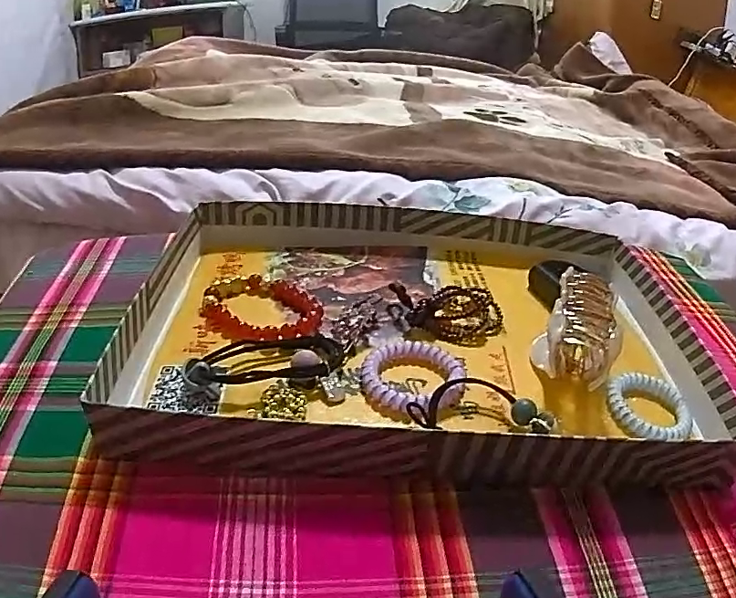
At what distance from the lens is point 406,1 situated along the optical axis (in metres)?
2.54

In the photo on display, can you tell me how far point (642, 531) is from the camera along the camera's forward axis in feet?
0.72

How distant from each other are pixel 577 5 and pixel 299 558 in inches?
102.26

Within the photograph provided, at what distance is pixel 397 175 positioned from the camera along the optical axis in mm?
762

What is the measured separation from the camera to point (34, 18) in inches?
70.06

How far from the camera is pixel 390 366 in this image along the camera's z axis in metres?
0.29

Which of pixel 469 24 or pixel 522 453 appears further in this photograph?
pixel 469 24

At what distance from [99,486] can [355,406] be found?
4.96 inches

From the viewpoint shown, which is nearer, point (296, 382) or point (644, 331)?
point (296, 382)

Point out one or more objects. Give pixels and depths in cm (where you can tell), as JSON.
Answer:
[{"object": "dark bead bracelet", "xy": [452, 311]}, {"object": "red bead bracelet", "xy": [261, 311]}, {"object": "pale blue coil hair tie", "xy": [650, 407]}, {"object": "striped tray", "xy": [420, 453], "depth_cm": 22.1}, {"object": "lilac coil hair tie", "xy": [413, 375]}, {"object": "bed", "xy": [357, 147], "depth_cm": 82.2}]

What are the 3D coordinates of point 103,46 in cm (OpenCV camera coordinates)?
(-119.8, -128.8, 230.3)

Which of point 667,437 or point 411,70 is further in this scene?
point 411,70

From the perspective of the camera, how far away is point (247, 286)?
1.162ft

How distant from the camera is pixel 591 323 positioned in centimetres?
26.9

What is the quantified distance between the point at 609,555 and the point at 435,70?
181.5cm

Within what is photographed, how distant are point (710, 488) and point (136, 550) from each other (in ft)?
0.91

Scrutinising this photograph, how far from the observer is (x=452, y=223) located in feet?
1.37

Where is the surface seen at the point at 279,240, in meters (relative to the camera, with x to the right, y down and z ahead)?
(-0.065, -0.045, 0.417)
